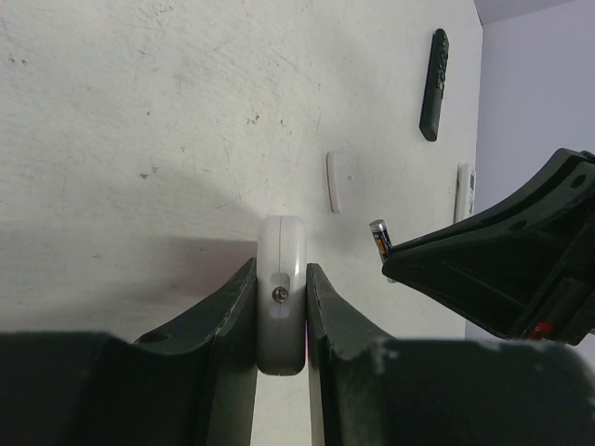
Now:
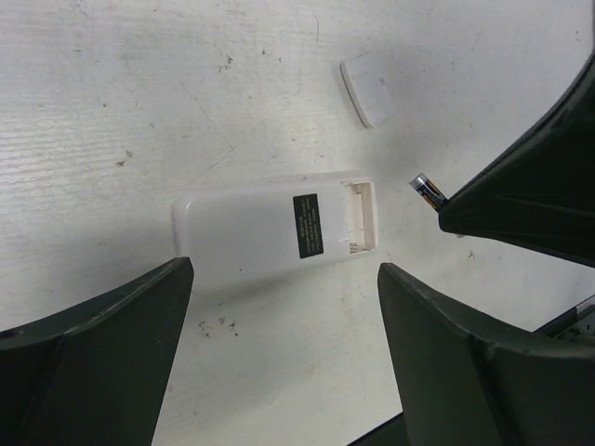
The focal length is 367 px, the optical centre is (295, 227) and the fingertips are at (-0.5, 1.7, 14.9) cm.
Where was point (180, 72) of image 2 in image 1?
[218, 111]
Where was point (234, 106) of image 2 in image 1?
[250, 158]
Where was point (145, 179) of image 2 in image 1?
[160, 200]
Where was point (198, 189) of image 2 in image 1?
[203, 224]
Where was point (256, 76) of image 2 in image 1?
[271, 139]
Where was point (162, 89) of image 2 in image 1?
[200, 119]
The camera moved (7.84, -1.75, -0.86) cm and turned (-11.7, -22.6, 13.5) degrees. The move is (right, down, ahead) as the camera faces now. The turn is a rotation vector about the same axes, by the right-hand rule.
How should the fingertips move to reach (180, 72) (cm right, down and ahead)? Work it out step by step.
In image 1: (218, 111)
Lens distortion: small
With the camera's turn undone = (218, 111) rotated by (11.7, 22.6, -13.5) degrees = (327, 31)
Shift in x = 327 − 180 = 147 px
Pixels from centre = 327 − 295 = 32 px
Depth = (focal length × move right − pixels from centre × move ahead) ÷ shift = (367 × 7.84 − 32 × (-0.86)) ÷ 147 = (2877.28 − (-27.52)) ÷ 147 = 2904.8 ÷ 147 = 19.8 cm
Right of the camera = (x − centre x) × depth ÷ focal length = (180 − 295) × 19.8 ÷ 367 = -6.2 cm
Down from the camera = (y − centre y) × depth ÷ focal length = (72 − 227) × 19.8 ÷ 367 = -8.4 cm
From the fingertips = (right, down, depth) − fingertips = (-6.2, -8.4, 19.8) − (-0.5, 1.7, 14.9) = (-5.7, -10.1, 4.9) cm
Would the fingertips close on that exact spot? no
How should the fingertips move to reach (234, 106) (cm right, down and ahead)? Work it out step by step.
In image 1: (250, 158)
Lens distortion: small
With the camera's turn undone = (250, 158) rotated by (11.7, 22.6, -13.5) degrees = (372, 69)
Shift in x = 372 − 234 = 138 px
Pixels from centre = 372 − 295 = 77 px
Depth = (focal length × move right − pixels from centre × move ahead) ÷ shift = (367 × 7.84 − 77 × (-0.86)) ÷ 138 = (2877.28 − (-66.22)) ÷ 138 = 2943.5 ÷ 138 = 21.3 cm
Right of the camera = (x − centre x) × depth ÷ focal length = (234 − 295) × 21.3 ÷ 367 = -3.5 cm
Down from the camera = (y − centre y) × depth ÷ focal length = (106 − 227) × 21.3 ÷ 367 = -7.0 cm
From the fingertips = (right, down, depth) − fingertips = (-3.5, -7.0, 21.3) − (-0.5, 1.7, 14.9) = (-3.0, -8.7, 6.4) cm
Would the fingertips close on that exact spot? no
